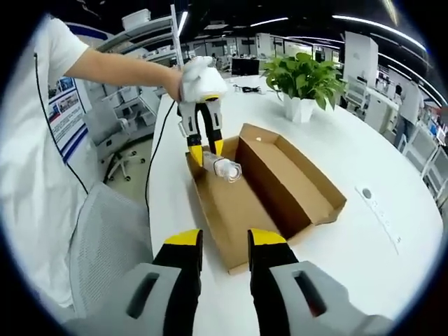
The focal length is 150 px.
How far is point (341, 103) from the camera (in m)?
2.47
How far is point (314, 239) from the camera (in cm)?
24.9
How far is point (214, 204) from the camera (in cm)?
34.6
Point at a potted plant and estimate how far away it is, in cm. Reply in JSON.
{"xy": [309, 83], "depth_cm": 43.7}
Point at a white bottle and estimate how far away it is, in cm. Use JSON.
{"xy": [225, 168], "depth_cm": 23.6}
